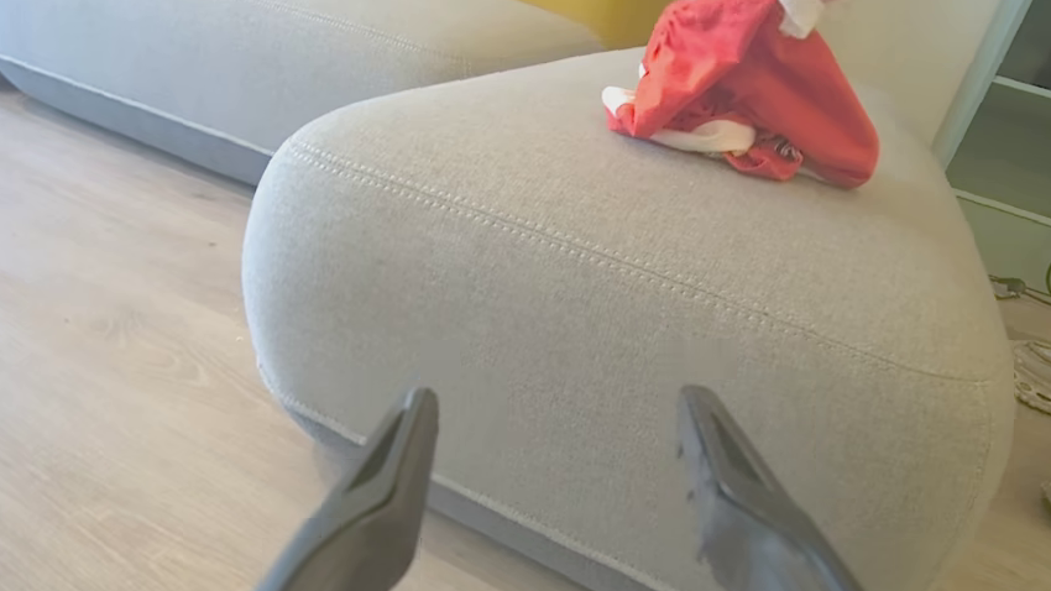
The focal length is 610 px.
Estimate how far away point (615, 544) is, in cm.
43.7
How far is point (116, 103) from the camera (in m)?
1.067
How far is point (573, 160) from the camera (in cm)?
42.5
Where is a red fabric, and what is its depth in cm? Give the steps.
Position in the image: (752, 76)
Edge pixels: (648, 44), (866, 113)
Size in the image = √((866 - 648)² + (113 - 44)²) = 229 px
True size ≈ 16.5 cm
Distance = focal length × true size / size in the image = 610 × 16.5 / 229 = 44.0 cm
